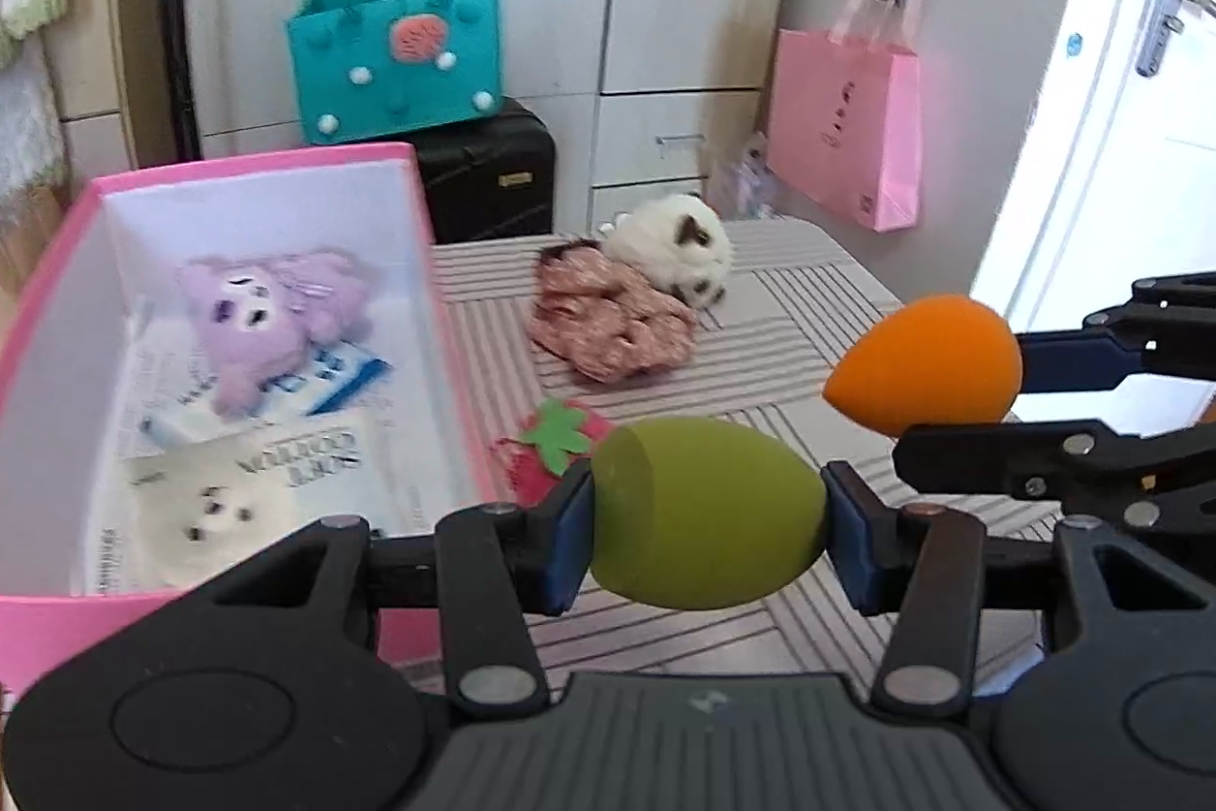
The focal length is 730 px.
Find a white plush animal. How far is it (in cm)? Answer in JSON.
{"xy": [677, 241], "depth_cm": 44.5}
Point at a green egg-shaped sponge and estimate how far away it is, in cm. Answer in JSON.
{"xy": [709, 516], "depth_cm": 12.5}
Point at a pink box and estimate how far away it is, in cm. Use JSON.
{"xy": [101, 267], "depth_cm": 30.6}
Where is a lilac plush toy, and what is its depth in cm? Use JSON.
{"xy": [257, 316], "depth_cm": 33.0}
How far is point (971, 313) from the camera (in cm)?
18.1
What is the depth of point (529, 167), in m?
1.029
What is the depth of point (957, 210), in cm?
97.4
